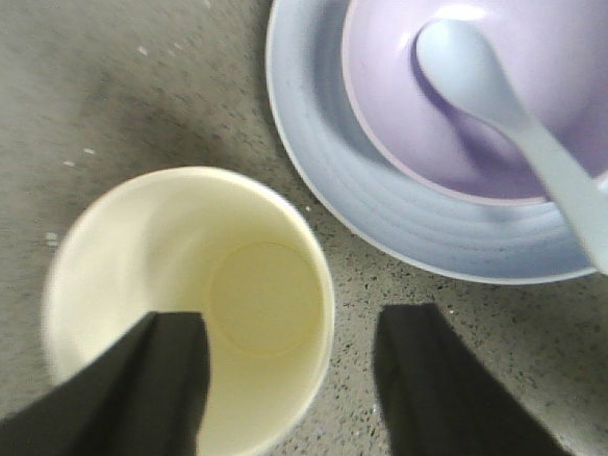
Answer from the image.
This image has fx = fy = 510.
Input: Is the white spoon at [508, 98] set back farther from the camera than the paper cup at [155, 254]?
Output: Yes
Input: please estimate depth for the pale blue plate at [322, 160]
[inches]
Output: 10.4 in from the camera.
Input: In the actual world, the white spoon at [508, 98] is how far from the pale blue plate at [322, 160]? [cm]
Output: roughly 9.3 cm
